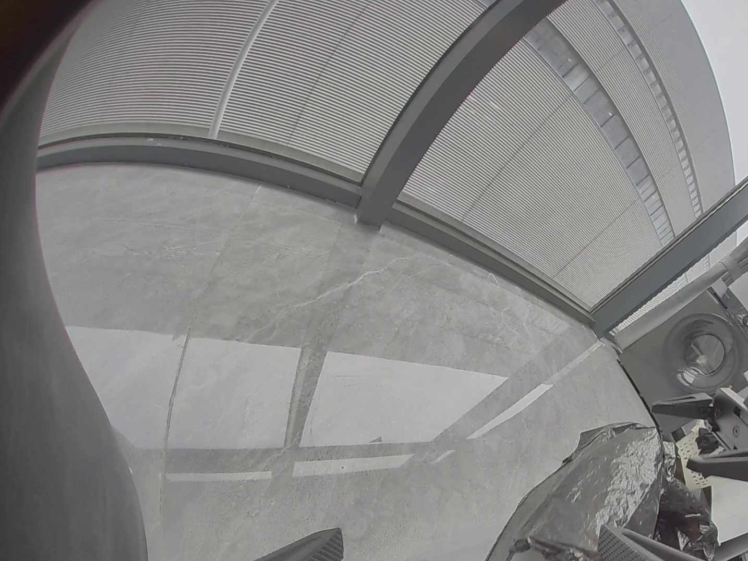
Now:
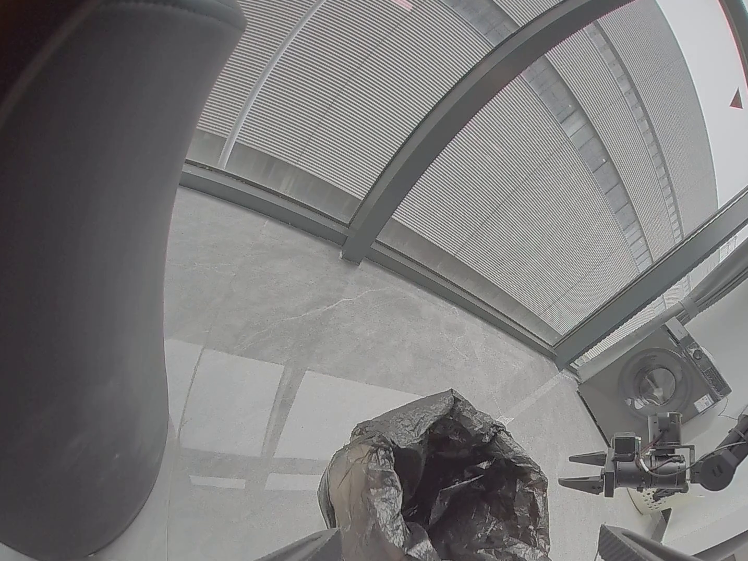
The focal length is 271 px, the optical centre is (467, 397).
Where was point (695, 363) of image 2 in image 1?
[744, 330]
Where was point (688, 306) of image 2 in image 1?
[732, 268]
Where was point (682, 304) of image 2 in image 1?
[724, 265]
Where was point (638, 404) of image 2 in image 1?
[688, 374]
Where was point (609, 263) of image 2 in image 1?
[653, 219]
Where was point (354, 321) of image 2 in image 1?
[388, 300]
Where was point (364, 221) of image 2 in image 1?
[383, 172]
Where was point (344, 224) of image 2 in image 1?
[356, 183]
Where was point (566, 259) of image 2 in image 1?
[610, 215]
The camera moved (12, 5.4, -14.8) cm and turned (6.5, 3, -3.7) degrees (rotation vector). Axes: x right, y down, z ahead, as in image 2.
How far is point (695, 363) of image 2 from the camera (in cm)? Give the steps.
Match in image 1: (744, 330)
Lens distortion: too large to triangulate
Depth: about 129.1 cm
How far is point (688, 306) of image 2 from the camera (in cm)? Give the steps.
Match in image 1: (732, 268)
Lens distortion: too large to triangulate
Depth: about 147.1 cm
